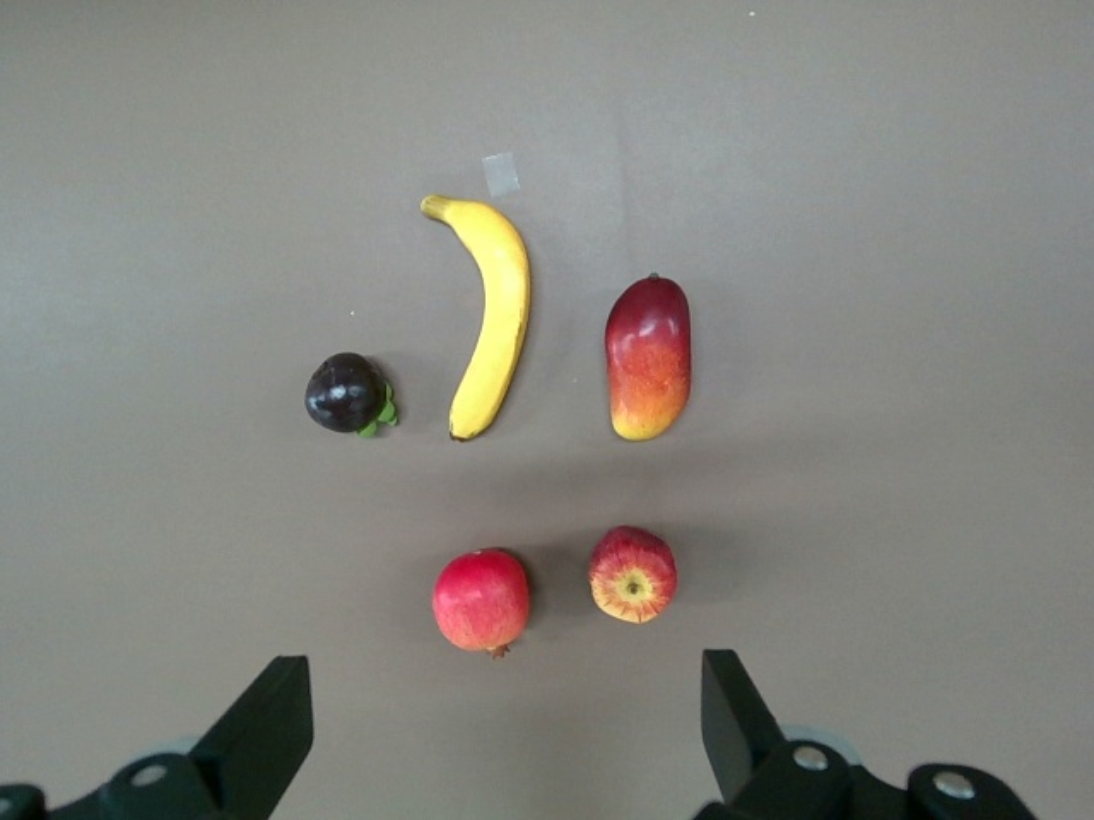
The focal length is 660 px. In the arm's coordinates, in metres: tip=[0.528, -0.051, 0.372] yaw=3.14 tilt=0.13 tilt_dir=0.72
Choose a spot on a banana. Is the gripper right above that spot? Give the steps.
Banana: at (491, 315)
Where the gripper would land: (586, 411)
Gap right in the image ≈ -0.069 m
Gap up in the image ≈ 0.079 m
Image right, in the arm's axes = (cos(yaw), sin(yaw)) = (cos(3.14), sin(3.14)) = (-1.000, 0.002)
Image up, in the arm's axes = (-sin(yaw), cos(yaw)) = (-0.002, -1.000)
Move = gap right * image right + gap up * image up = -0.069 * (-1.000, 0.002) + 0.079 * (-0.002, -1.000) = (0.069, -0.079) m
New position = tip + move = (0.528, -0.051) + (0.069, -0.079) = (0.597, -0.130) m
Length of the move = sqrt(0.069^2 + (-0.079)^2) = 0.105 m
Lined up (within 0.02 m)? 0.105 >= 0.02, so no
